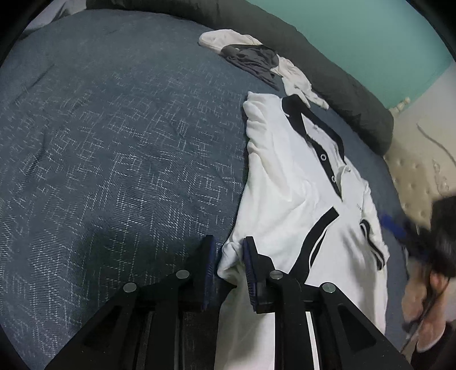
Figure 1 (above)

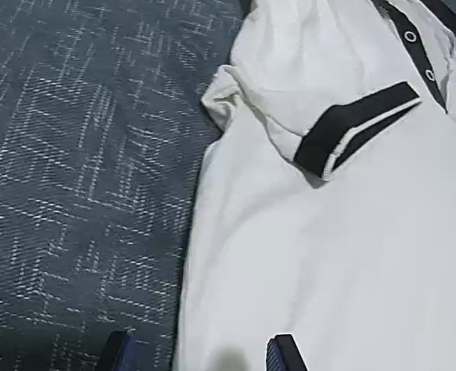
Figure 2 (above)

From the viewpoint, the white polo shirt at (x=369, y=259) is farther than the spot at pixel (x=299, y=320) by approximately 37 mm.
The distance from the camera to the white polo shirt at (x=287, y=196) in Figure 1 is 173 mm.
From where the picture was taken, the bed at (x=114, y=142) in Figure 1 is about 120 mm away.
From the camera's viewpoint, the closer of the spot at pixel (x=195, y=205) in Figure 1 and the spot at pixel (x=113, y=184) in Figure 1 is the spot at pixel (x=113, y=184) in Figure 1.
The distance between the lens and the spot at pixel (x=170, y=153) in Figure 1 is 143 mm.
